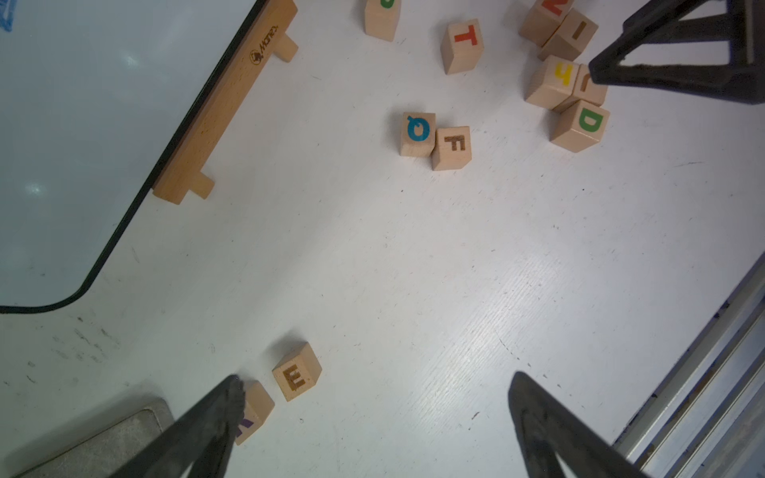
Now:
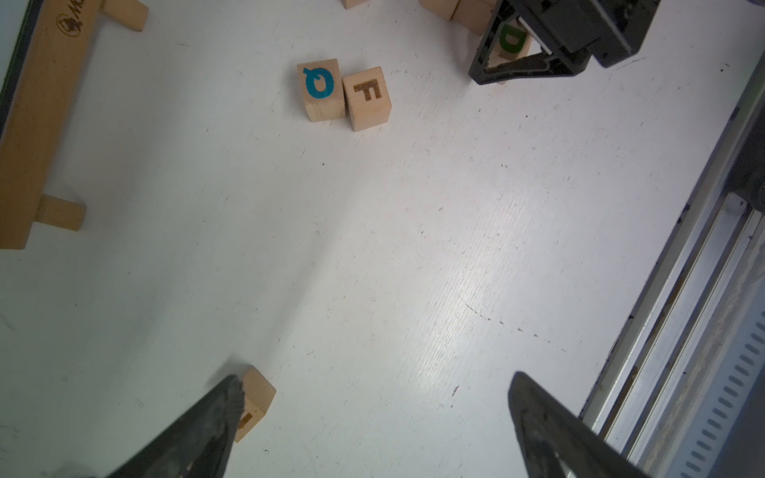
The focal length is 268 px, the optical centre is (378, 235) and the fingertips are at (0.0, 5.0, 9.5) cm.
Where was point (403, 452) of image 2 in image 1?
[418, 458]
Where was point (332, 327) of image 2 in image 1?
[380, 328]
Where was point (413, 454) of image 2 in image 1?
[426, 463]
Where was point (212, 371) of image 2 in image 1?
[275, 337]
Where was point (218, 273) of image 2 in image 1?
[299, 258]
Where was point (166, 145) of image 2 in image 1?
[286, 149]
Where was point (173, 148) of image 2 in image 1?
[290, 153]
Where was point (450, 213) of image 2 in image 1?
[500, 256]
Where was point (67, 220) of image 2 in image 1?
[202, 190]
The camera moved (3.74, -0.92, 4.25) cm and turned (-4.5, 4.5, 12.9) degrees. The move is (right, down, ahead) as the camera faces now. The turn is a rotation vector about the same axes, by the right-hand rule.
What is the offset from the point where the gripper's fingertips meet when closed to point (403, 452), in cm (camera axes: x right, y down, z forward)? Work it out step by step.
In image 1: (418, 458)
Lens distortion: small
With the camera's turn undone = (418, 458) rotated by (4.5, -4.5, -12.9) degrees = (438, 411)
Parallax in y = 411 - 452 = -41 px
Pixels from centre = 411 - 235 = 176 px
Depth = (focal length * move down - pixels from centre * move ahead) / parallax = (268 * (-0.92) - 176 * 4.25) / (-41) = (-246.56 - 748) / (-41) = -994.56 / (-41) = 24.3 cm
Right of the camera ≈ 2.3 cm
Down from the camera ≈ 18.4 cm
Offset = (right, down, depth) - fingertips = (2.3, 18.4, 24.3) - (0.0, 5.0, 9.5) = (2.3, 13.4, 14.8) cm
Between the fingers? no
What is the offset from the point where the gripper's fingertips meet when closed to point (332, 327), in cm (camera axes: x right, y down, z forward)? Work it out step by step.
In image 1: (380, 328)
Lens distortion: small
With the camera's turn undone = (380, 328) rotated by (4.5, -4.5, -12.9) degrees = (377, 305)
Parallax in x = 377 - 332 = 45 px
Pixels from centre = 377 - 378 = -1 px
Depth = (focal length * move right - pixels from centre * move ahead) / parallax = (268 * 3.74 - (-1) * 4.25) / 45 = (1002.32 - (-4.25)) / 45 = 1006.57 / 45 = 22.4 cm
Right of the camera ≈ -3.8 cm
Down from the camera ≈ 7.2 cm
Offset = (right, down, depth) - fingertips = (-3.8, 7.2, 22.4) - (0.0, 5.0, 9.5) = (-3.8, 2.2, 12.9) cm
Between the fingers? no
